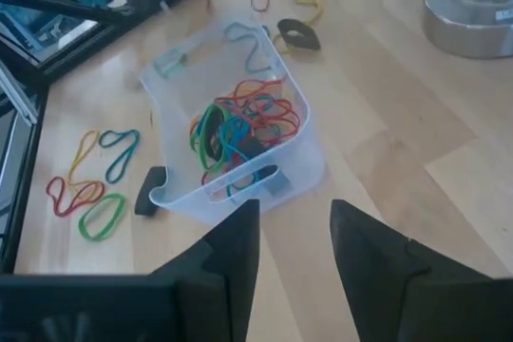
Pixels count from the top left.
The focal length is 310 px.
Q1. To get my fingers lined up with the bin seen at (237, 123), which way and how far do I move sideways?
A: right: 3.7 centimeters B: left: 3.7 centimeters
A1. B

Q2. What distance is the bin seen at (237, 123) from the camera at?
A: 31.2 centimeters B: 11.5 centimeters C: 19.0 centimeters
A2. A

